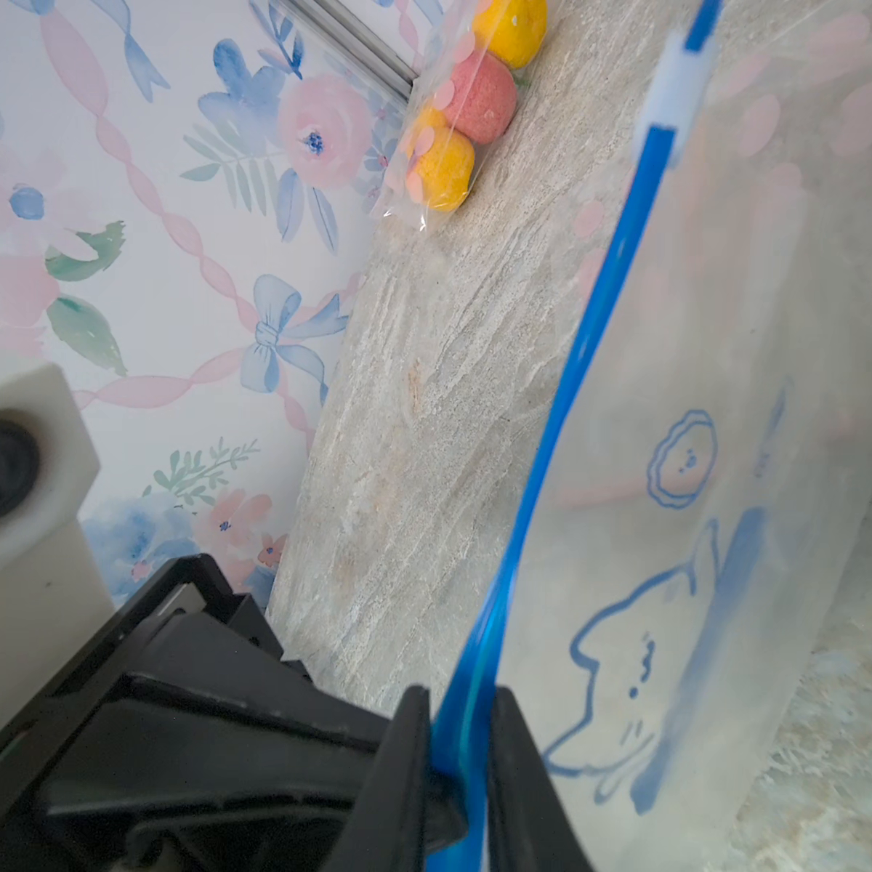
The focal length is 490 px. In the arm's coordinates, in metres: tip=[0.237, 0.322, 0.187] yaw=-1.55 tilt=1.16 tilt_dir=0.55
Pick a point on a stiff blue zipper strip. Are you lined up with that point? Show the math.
Stiff blue zipper strip: at (462, 719)
Going straight down, the gripper lands at: (789, 704)
Offset right in the image ~ -0.002 m
Offset up in the image ~ -0.001 m
Image right, in the arm's axes = (cos(yaw), sin(yaw)) = (cos(-1.55), sin(-1.55)) = (0.021, -1.000)
Image up, in the arm's axes = (-sin(yaw), cos(yaw)) = (1.000, 0.021)
Move = offset right * image right + offset up * image up = -0.002 * (0.021, -1.000) + (-0.001) * (1.000, 0.021) = (-0.001, 0.002) m
New position = tip + move = (0.237, 0.322) + (-0.001, 0.002) = (0.236, 0.324) m
Distance to move = sqrt((-0.001)**2 + 0.002**2) = 0.002 m
Lined up (within 0.02 m)? 0.002 < 0.02, so yes
